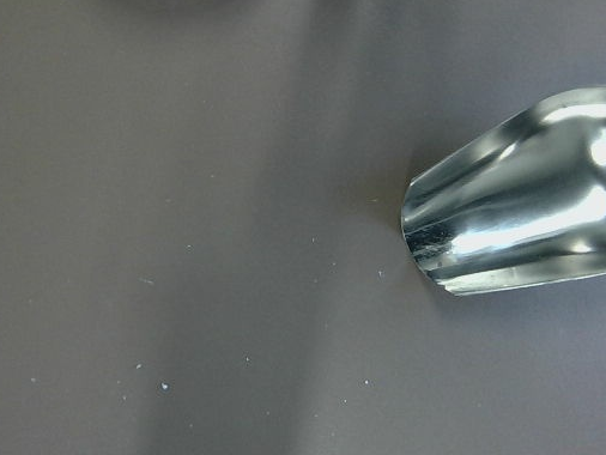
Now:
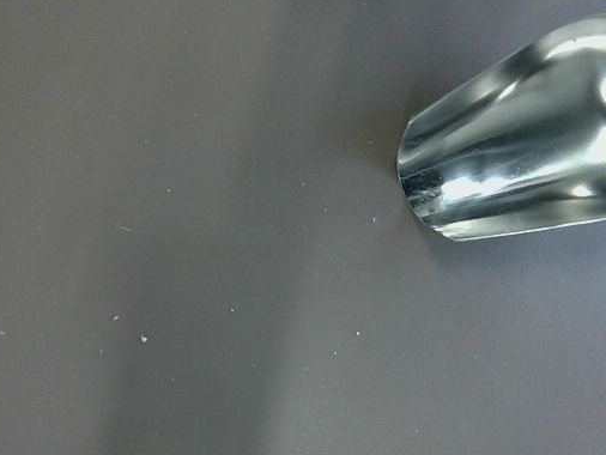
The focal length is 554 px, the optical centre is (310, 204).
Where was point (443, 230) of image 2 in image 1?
[445, 284]
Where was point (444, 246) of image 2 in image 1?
[447, 299]
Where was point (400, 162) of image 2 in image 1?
[404, 219]
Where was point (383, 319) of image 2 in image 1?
[391, 368]
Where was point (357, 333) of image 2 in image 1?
[366, 381]
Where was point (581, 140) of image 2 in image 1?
[575, 199]
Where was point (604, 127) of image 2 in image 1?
[595, 186]
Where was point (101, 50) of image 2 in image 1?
[128, 118]
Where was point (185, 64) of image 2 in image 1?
[204, 129]
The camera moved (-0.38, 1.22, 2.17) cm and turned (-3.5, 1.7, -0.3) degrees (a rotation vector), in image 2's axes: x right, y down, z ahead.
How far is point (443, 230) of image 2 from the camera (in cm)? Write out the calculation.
In image 1: (445, 284)
Lens distortion: small
Without the rotation = (445, 284) rotated by (3.5, -1.7, 0.3) degrees = (427, 250)
Parallax in y = 250 − 230 = 20 px
Pixels from centre = 250 − 204 = 46 px
Depth = (focal length × move down − pixels from centre × move ahead) / parallax = (554 × 1.22 − 46 × 2.17) / 20 = (675.88 − 99.82) / 20 = 576.06 / 20 = 28.8 cm
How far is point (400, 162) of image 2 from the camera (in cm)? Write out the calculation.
In image 1: (404, 219)
Lens distortion: small
Without the rotation = (404, 219) rotated by (3.5, -1.7, 0.3) degrees = (387, 186)
Parallax in y = 186 − 162 = 24 px
Pixels from centre = 186 − 204 = -18 px
Depth = (focal length × move down − pixels from centre × move ahead) / parallax = (554 × 1.22 − (-18) × 2.17) / 24 = (675.88 − (-39.06)) / 24 = 714.94 / 24 = 29.8 cm
